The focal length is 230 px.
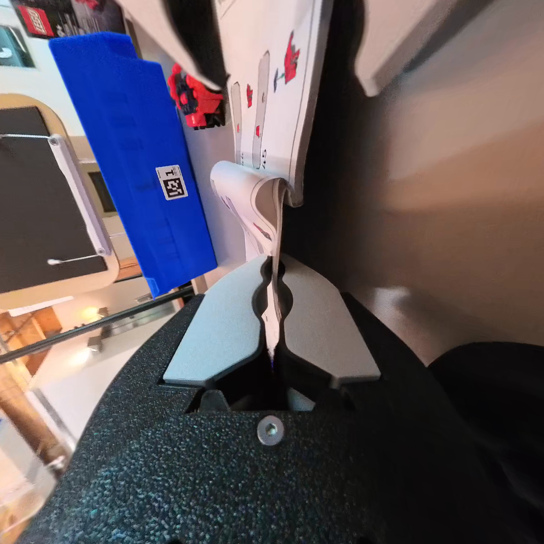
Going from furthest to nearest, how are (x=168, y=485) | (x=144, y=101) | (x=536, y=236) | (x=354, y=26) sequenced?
(x=144, y=101) → (x=354, y=26) → (x=536, y=236) → (x=168, y=485)

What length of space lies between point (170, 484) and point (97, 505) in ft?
0.04

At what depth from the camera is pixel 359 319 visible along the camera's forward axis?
8.3cm

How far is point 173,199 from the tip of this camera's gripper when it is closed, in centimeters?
22.7

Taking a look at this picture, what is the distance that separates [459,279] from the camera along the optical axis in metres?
0.09

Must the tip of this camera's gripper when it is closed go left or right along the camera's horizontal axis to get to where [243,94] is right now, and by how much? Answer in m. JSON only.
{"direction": "left", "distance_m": 0.018}

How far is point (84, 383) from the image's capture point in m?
4.09

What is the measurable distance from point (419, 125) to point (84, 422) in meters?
6.14

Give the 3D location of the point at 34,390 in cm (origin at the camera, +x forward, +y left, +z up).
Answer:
(365.4, 379.9, -189.8)

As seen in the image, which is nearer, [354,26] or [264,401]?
[354,26]

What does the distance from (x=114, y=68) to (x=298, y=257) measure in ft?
0.96

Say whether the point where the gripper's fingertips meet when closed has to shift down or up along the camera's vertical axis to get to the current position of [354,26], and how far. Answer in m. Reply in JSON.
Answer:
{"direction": "up", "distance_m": 0.084}

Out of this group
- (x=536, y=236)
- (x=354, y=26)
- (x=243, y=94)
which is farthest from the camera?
(x=243, y=94)

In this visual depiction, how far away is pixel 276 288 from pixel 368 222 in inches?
2.25

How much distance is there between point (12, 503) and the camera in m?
2.54

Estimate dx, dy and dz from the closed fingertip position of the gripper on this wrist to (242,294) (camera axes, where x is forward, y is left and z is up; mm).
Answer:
(-49, 12, -18)

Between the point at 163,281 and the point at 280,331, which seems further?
the point at 163,281

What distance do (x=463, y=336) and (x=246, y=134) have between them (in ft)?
0.54

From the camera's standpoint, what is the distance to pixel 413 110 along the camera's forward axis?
80 mm

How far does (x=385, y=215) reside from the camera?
10.1 centimetres

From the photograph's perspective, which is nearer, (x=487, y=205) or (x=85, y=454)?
(x=85, y=454)

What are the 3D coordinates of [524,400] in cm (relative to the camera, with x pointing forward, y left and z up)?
(6.8, -7.5, -3.8)

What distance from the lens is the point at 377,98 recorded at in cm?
8.8

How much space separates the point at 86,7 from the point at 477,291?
623 mm

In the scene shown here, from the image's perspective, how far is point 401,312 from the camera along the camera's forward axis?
11.0 centimetres

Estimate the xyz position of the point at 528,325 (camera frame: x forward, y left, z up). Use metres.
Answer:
(0.072, -0.082, -0.017)

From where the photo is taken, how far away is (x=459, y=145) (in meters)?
0.07
